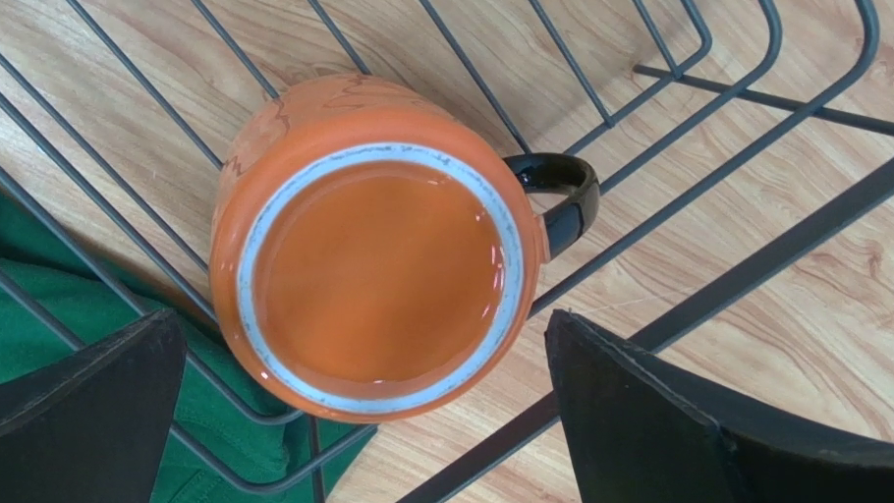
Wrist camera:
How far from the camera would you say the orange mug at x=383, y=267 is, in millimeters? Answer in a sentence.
It's about 151 millimetres away.
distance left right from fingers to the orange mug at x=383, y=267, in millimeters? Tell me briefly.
Looks like 4 millimetres to the right.
